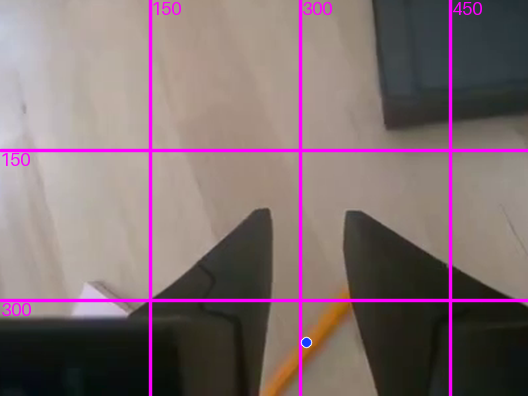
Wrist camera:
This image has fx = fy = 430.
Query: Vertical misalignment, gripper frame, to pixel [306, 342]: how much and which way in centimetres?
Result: 8.6 cm down
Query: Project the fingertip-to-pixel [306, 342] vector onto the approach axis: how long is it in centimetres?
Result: 5.2 cm
